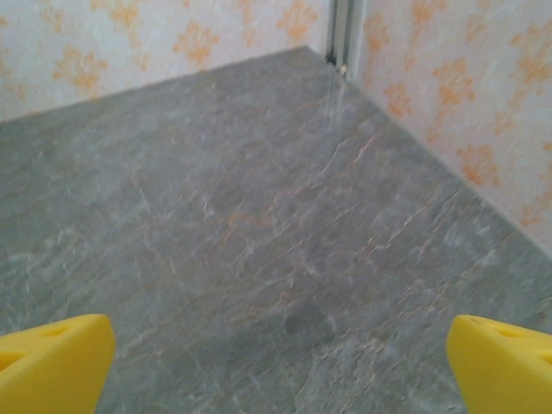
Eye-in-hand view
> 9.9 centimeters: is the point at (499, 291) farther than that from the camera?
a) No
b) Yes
b
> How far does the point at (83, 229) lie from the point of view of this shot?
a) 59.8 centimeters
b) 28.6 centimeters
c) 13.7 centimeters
b
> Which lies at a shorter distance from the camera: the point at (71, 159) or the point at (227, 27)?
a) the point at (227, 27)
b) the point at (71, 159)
b
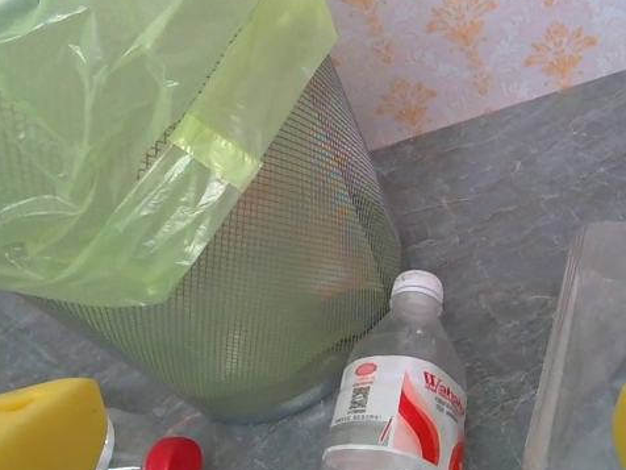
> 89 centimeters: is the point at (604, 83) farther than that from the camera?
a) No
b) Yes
a
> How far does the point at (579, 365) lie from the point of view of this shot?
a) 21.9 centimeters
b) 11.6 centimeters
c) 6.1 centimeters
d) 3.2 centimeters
a
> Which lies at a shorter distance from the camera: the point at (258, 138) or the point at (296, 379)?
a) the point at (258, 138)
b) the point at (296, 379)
a
